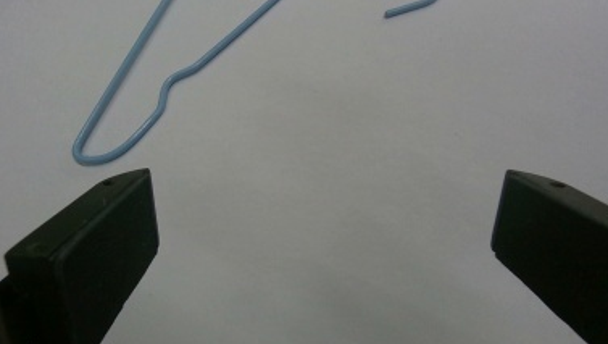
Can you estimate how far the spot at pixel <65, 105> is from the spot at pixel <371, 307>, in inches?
8.7 in

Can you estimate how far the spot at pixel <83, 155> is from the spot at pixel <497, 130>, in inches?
9.2 in

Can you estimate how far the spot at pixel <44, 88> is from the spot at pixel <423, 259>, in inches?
10.1 in

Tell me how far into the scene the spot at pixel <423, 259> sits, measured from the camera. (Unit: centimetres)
16.1 cm

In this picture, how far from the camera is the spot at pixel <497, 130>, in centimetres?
19.1 cm

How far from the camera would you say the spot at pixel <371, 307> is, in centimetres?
15.3 cm

